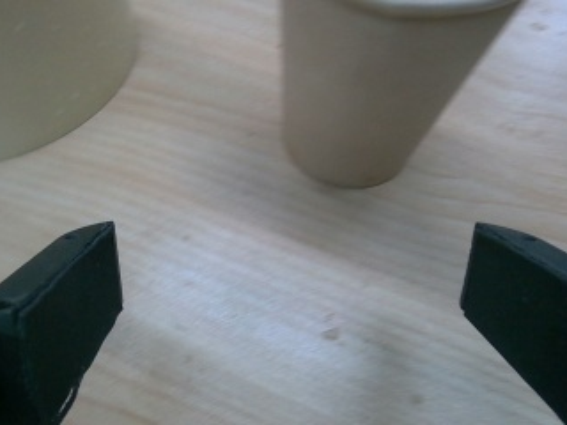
### Quick one: depth of the cup near <385, 91>? Round it.
10 centimeters

### Tell me which of pixel <123, 61> and pixel <29, 236> sits nearer to the lens.
pixel <29, 236>

### i need the depth for pixel <165, 92>
Round it.
17 centimeters

### How far is pixel <482, 284> from where the picture was taken? Round it.
9 centimeters

### Tell me how far into the scene pixel <479, 271> sits, measured from the camera. Round it.
9 centimeters

### Depth to pixel <309, 344>, please. Round it.
12 centimeters

### 20 centimeters: is pixel <374, 25> farther than that from the camera?
no

